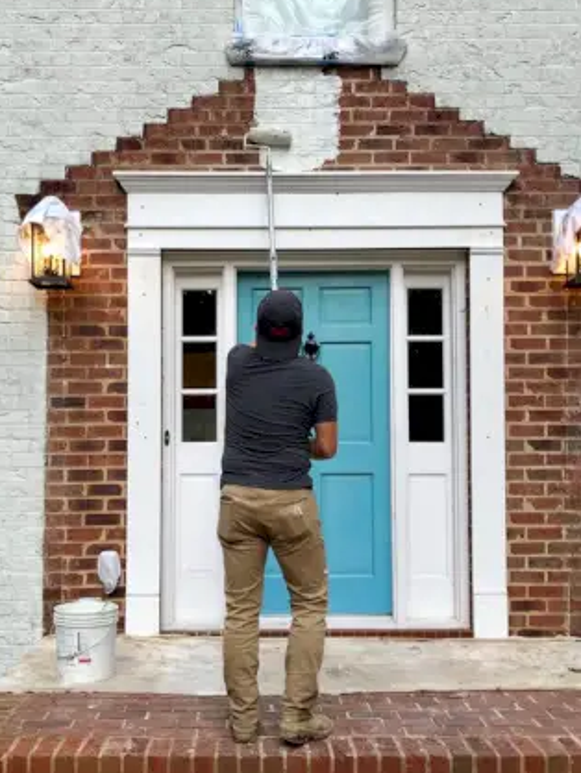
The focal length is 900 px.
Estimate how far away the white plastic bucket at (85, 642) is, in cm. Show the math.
Opposite edges: (84, 597), (84, 685)
Actual size ≈ 39.4 cm
Size in the image = 685 - 597 = 88 px
Distance = focal length * actual size / size in the image = 900 * 39.4 / 88 = 403.0 cm
